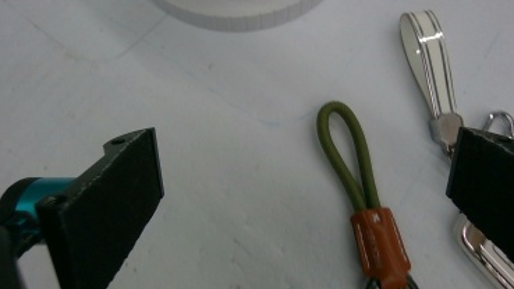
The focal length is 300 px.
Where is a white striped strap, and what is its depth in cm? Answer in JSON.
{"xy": [428, 57], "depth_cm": 18.6}
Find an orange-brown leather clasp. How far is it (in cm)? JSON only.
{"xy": [379, 246], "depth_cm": 15.3}
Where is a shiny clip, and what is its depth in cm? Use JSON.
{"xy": [488, 256], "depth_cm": 16.2}
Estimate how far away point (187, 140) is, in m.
0.188
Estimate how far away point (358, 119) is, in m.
0.190
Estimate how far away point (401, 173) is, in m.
0.178
